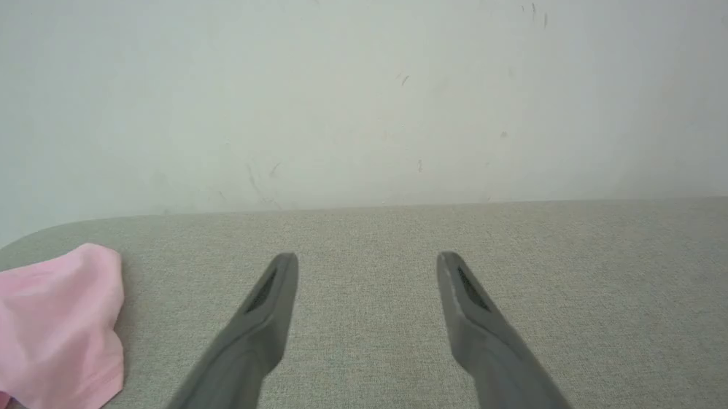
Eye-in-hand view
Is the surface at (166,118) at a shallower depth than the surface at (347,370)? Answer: no
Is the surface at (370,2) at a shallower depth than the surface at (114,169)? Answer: yes
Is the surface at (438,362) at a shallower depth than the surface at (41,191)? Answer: yes
